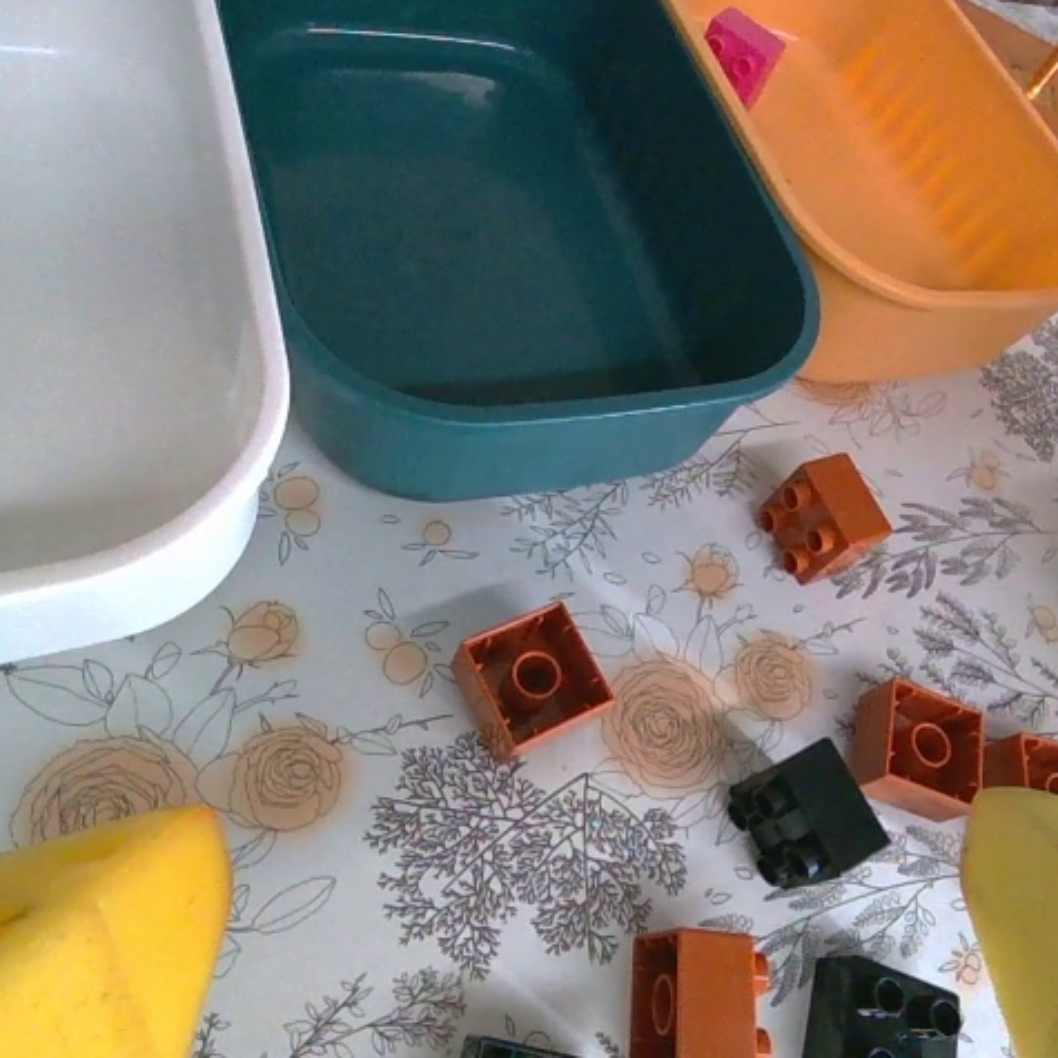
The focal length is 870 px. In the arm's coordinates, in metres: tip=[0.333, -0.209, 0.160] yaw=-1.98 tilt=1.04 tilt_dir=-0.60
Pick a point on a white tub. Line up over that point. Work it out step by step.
White tub: at (72, 377)
Spot straight below the gripper: (418, 963)
Gap right in the image ≈ -0.114 m
Gap up in the image ≈ 0.148 m
Image right, in the arm's axes = (cos(yaw), sin(yaw)) = (cos(-1.98), sin(-1.98)) = (-0.398, -0.917)
Image up, in the arm's axes = (-sin(yaw), cos(yaw)) = (0.917, -0.398)
Move = gap right · image right + gap up · image up = -0.114 · (-0.398, -0.917) + 0.148 · (0.917, -0.398) = (0.181, 0.046) m
Goal = tip + move = (0.333, -0.209) + (0.181, 0.046) = (0.514, -0.163) m
Distance to move = √(0.181² + 0.046²) = 0.187 m
Lined up before the move (within 0.02 m)? 0.187 ≥ 0.02, so no
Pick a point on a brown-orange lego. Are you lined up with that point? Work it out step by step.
Brown-orange lego: at (825, 522)
Spot straight below the gripper: (418, 963)
Gap right in the image ≈ 0.113 m
Gap up in the image ≈ 0.125 m
Image right, in the arm's axes = (cos(yaw), sin(yaw)) = (cos(-1.98), sin(-1.98)) = (-0.398, -0.917)
Image up, in the arm's axes = (-sin(yaw), cos(yaw)) = (0.917, -0.398)
Move = gap right · image right + gap up · image up = 0.113 · (-0.398, -0.917) + 0.125 · (0.917, -0.398) = (0.070, -0.153) m
Goal = tip + move = (0.333, -0.209) + (0.070, -0.153) = (0.403, -0.362) m
Distance to move = √(0.070² + (-0.153)²) = 0.168 m
Lined up (within 0.02 m)? 0.168 ≥ 0.02, so no
